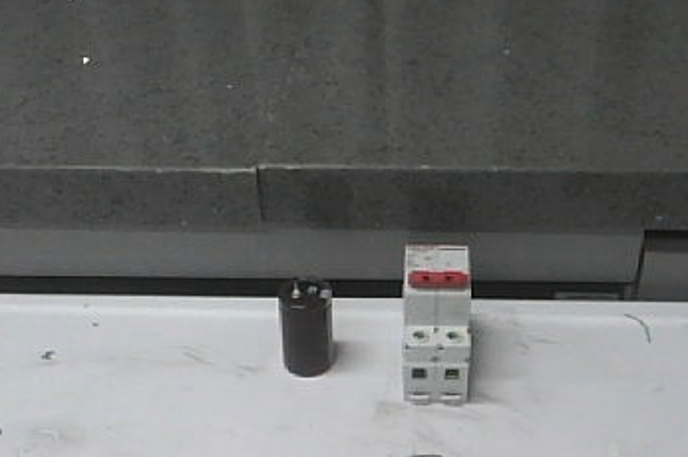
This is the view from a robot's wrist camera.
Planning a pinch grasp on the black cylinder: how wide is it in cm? 2.7
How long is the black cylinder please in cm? 5.7
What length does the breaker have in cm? 8.4
